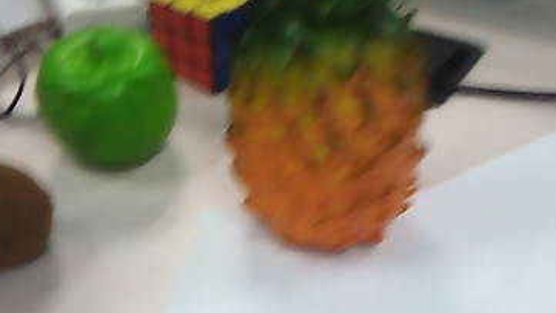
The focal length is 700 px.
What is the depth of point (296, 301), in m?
0.337
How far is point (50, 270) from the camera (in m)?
0.349
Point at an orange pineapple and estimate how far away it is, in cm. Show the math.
Position in the image: (330, 82)
Opposite edges: (245, 38), (419, 44)
Size in pixels = √((419 - 245)² + (44 - 38)²) = 174 px
Physical size ≈ 7.8 cm
Depth = focal length · physical size / size in pixels = 700 · 7.8 / 174 = 31.4 cm
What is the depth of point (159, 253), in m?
0.361
